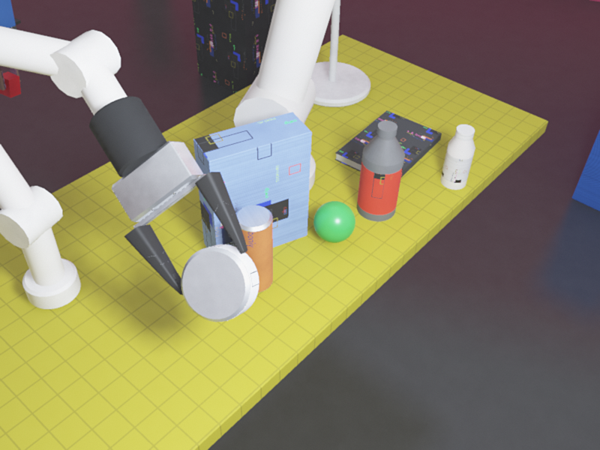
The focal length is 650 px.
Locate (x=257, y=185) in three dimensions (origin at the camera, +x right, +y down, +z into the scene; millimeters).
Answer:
(-61, -57, 940)

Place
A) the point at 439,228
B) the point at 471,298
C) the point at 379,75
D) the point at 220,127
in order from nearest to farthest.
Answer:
1. the point at 439,228
2. the point at 220,127
3. the point at 379,75
4. the point at 471,298

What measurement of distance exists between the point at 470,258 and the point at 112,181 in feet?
3.686

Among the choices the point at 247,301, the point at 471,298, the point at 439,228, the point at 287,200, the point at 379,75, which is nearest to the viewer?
the point at 247,301

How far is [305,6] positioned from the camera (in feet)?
2.937

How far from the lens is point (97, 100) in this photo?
0.751 meters

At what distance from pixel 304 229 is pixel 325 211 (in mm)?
57

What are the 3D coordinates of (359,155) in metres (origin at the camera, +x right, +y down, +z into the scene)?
(0.109, -0.127, 1.199)

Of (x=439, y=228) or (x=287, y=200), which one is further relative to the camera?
(x=439, y=228)

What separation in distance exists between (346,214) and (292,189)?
97 millimetres

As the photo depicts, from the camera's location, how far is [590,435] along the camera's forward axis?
1493 mm

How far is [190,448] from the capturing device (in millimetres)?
791

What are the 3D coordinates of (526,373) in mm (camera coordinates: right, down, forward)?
(557, 365, 1612)

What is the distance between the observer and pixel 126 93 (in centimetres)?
248.9

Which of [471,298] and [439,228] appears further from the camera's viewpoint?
[471,298]

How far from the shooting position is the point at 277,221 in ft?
3.312

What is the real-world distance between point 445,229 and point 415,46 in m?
1.140

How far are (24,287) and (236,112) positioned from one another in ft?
1.331

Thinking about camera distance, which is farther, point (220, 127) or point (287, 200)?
point (220, 127)

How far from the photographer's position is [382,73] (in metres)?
1.445

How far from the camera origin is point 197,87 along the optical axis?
8.309 ft

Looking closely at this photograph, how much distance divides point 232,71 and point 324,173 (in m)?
1.382

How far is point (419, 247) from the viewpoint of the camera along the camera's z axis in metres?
1.081
